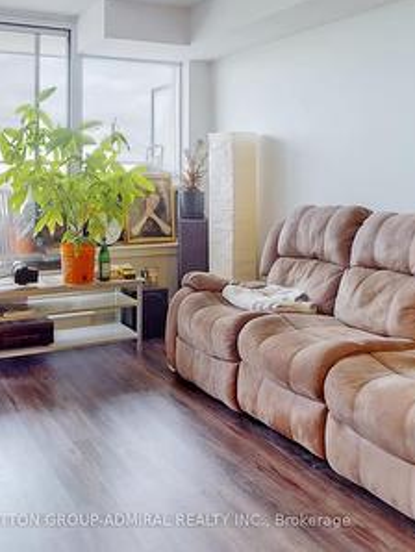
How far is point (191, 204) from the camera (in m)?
5.098
